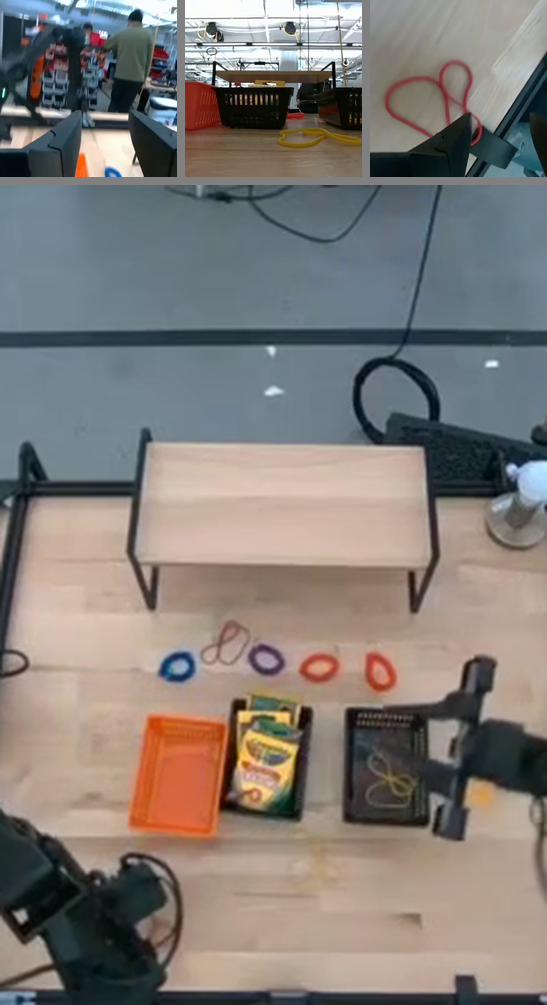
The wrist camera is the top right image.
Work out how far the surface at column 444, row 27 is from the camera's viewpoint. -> 113 millimetres
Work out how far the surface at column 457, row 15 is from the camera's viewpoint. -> 114 millimetres
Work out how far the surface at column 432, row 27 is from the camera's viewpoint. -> 110 millimetres
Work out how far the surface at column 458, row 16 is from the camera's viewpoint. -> 115 millimetres
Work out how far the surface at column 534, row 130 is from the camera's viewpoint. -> 90 millimetres
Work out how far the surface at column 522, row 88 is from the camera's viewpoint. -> 149 millimetres
